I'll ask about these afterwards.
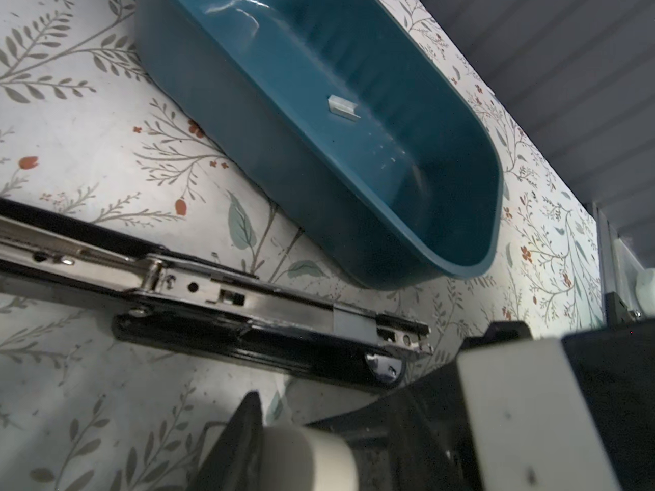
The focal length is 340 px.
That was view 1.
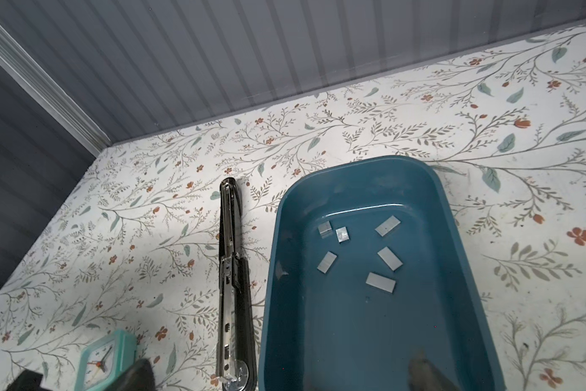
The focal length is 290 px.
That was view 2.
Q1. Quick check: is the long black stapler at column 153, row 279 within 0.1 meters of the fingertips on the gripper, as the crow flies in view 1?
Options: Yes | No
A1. Yes

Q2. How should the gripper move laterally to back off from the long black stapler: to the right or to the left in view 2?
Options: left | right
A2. right

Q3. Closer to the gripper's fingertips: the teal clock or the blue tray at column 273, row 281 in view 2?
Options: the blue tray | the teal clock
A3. the blue tray

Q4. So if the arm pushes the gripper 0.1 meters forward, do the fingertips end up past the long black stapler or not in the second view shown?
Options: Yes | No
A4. No

